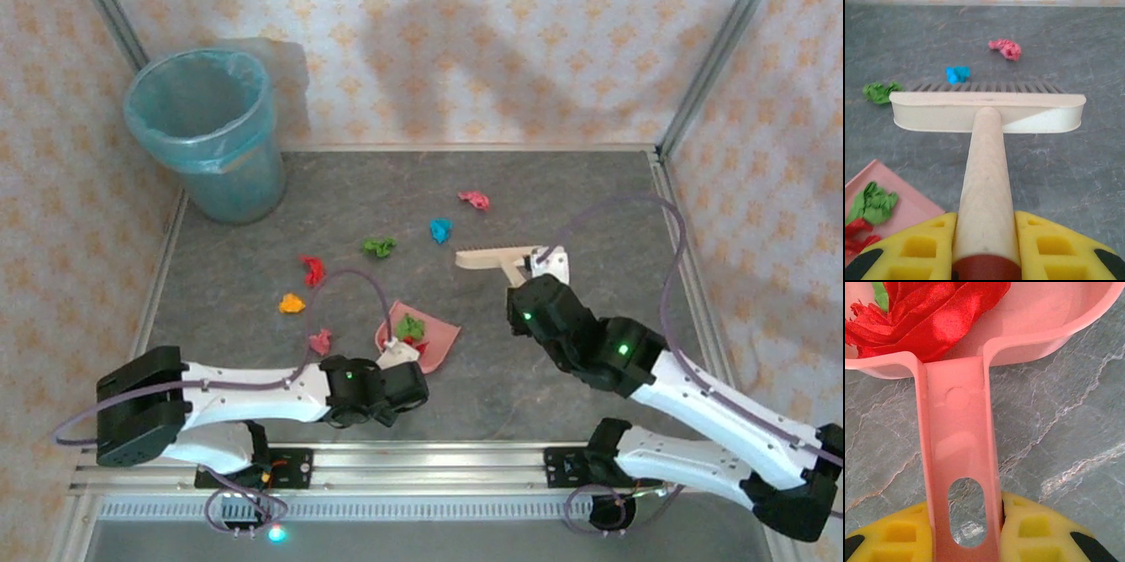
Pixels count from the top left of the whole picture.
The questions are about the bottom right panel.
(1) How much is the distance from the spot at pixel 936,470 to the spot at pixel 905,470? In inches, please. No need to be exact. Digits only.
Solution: 2
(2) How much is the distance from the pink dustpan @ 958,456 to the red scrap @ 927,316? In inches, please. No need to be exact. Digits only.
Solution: 2
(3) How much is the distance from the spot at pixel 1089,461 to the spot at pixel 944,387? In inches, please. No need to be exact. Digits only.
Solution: 3
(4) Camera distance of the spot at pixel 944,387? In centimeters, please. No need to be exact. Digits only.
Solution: 8
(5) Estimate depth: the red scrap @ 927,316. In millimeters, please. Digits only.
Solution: 93
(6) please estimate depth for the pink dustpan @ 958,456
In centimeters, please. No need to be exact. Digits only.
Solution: 8
